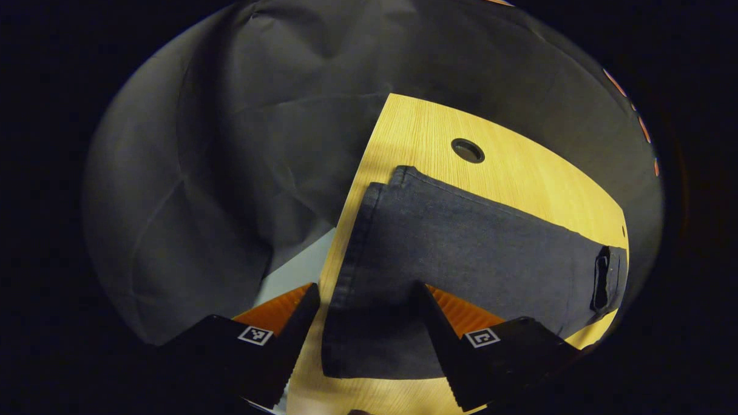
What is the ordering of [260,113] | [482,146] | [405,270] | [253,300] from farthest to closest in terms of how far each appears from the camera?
1. [253,300]
2. [260,113]
3. [482,146]
4. [405,270]

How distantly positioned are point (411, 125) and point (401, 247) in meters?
0.249

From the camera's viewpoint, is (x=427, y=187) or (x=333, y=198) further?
(x=333, y=198)

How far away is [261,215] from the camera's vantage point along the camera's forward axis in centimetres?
56.8

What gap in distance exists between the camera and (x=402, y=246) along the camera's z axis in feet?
0.567

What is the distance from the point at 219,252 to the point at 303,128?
45.7 centimetres

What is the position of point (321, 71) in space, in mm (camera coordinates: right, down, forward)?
(-119, -385, 360)

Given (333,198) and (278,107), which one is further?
(333,198)

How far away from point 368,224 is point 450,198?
4.00 inches

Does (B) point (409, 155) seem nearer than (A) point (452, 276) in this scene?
No

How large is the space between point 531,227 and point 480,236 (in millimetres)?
102

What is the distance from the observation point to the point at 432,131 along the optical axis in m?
0.302

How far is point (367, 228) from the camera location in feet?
0.586

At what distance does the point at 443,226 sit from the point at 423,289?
8.2 centimetres

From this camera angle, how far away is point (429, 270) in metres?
0.163

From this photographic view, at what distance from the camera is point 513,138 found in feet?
1.099

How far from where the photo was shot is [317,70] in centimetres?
35.5

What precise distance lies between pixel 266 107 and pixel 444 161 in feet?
1.477

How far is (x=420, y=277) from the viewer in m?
0.159

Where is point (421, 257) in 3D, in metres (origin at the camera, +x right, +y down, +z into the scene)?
(0.048, 0.052, 0.169)

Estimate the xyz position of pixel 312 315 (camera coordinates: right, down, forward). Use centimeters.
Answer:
(-4.3, 9.2, 12.1)

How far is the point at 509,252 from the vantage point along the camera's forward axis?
177 mm

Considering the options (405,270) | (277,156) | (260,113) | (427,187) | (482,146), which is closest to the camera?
(405,270)
